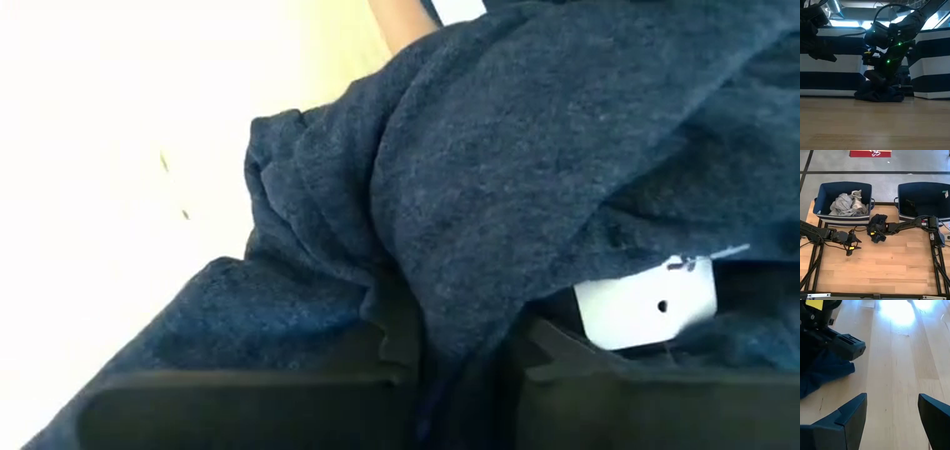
Input: What is the distance between the camera and the white label located at (646, 301), in inches? A rough figure will do. Number only.
Output: 3
Input: How far does the camera sit from the spot at pixel (448, 280), in inches? A rough figure will do. Number only.
Output: 3
Input: distance from camera to the spot at pixel (609, 233), in inches? A rough figure will do. Number only.
Output: 3
